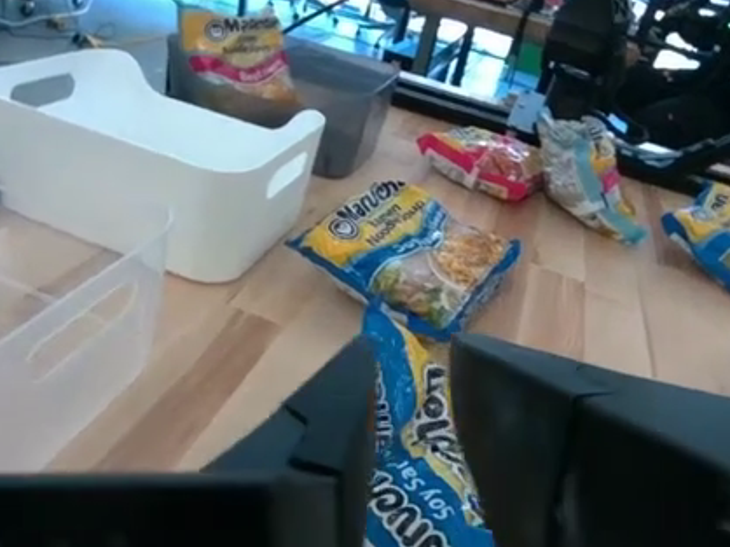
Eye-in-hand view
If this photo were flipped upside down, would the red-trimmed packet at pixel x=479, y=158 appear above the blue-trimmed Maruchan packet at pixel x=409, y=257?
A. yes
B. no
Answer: B
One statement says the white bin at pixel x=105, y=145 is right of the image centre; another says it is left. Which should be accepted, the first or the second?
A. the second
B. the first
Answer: A
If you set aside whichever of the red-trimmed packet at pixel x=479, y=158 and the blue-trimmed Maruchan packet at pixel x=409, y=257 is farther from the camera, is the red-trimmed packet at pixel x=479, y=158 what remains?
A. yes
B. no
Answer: B
